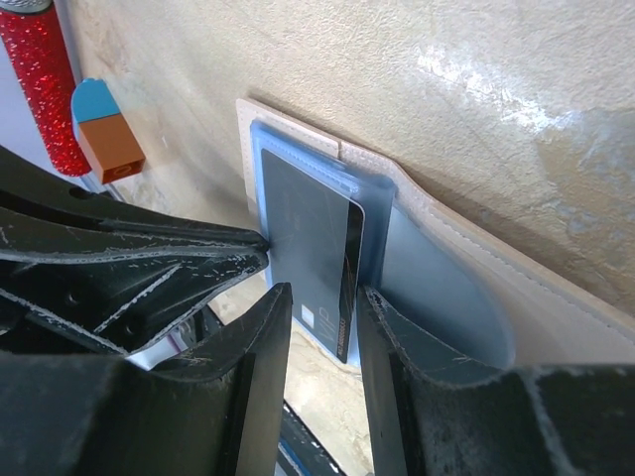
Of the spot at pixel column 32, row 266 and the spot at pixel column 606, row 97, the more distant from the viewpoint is the spot at pixel column 32, row 266.
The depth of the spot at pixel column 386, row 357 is 3 inches.
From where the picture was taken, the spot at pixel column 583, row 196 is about 3 inches away.
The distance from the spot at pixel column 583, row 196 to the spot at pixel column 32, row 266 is 7 inches.
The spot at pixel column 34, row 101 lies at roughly 13 inches from the camera.
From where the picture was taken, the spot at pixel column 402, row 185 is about 5 inches away.
